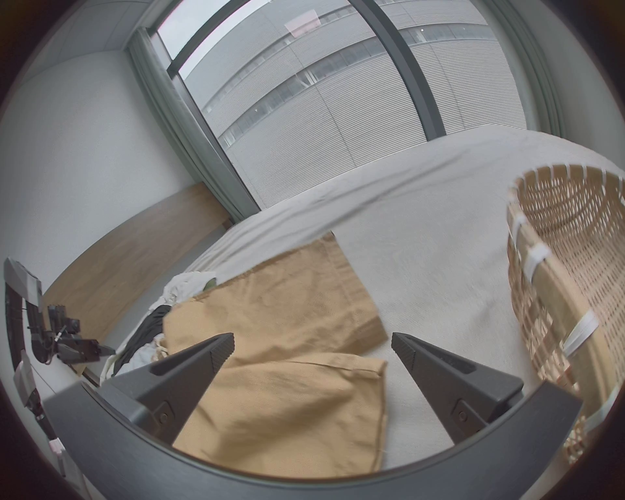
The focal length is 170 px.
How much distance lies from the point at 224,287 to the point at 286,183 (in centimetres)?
100.8

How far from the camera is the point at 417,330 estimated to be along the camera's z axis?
11.6cm

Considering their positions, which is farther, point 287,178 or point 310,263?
point 287,178

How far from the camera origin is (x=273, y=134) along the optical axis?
102.1 cm

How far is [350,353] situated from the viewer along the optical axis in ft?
0.393

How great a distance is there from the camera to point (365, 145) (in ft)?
3.024

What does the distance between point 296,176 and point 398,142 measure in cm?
72.6

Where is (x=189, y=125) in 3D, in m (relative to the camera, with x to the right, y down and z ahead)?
(-0.904, -0.924, 0.882)

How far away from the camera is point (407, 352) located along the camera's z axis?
0.234 feet

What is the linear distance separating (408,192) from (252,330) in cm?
38.1

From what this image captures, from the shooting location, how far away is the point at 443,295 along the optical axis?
4.91 inches

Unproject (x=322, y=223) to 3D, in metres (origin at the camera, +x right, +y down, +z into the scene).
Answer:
(0.025, -0.065, 0.399)

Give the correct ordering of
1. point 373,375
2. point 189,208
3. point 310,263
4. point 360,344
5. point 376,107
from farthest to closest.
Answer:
1. point 189,208
2. point 376,107
3. point 310,263
4. point 360,344
5. point 373,375

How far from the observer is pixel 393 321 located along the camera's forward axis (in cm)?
13.5

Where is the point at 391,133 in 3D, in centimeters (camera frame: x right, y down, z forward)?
(49.1, -71.5, 84.4)

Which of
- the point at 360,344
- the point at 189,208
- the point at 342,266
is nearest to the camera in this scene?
the point at 360,344

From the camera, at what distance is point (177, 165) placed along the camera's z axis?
41.53 inches

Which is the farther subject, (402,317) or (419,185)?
(419,185)

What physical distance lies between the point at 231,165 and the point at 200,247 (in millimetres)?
694

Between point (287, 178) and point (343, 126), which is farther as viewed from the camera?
point (287, 178)

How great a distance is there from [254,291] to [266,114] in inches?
48.30

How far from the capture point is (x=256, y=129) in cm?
101.9

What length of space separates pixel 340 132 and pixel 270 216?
2.277 feet
